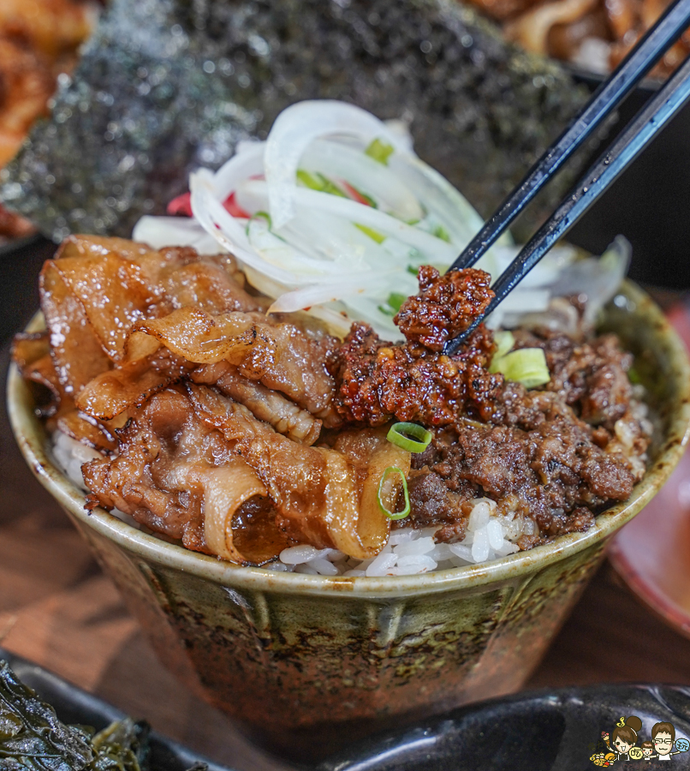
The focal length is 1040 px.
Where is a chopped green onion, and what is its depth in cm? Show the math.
Location: (523, 367)
Opposite edges: (491, 362), (548, 370)
Size in the image = √((548 − 491)² + (370 − 362)²) = 58 px
Actual size ≈ 1.2 cm
Depth = focal length × actual size / size in the image = 1040 × 1.2 / 58 = 21.5 cm
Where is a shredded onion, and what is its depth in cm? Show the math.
Location: (350, 224)
Opposite edges: (145, 217), (617, 285)
Size in the image = √((617 − 145)² + (285 − 217)²) = 477 px
Actual size ≈ 11.0 cm
Depth = focal length × actual size / size in the image = 1040 × 11.0 / 477 = 24.0 cm
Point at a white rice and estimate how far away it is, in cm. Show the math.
Location: (403, 540)
Opposite edges: (56, 463), (643, 472)
Size in the image = √((643 − 56)² + (472 − 463)²) = 587 px
Actual size ≈ 11.2 cm
Depth = focal length × actual size / size in the image = 1040 × 11.2 / 587 = 19.8 cm
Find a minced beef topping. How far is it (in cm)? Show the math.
Location: (496, 415)
Opposite edges: (344, 343), (634, 481)
Size in the image = √((634 − 344)² + (481 − 343)²) = 321 px
Actual size ≈ 6.4 cm
Depth = focal length × actual size / size in the image = 1040 × 6.4 / 321 = 20.7 cm
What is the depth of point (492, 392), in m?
0.21
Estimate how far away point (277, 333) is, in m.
0.20
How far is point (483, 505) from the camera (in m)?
0.20
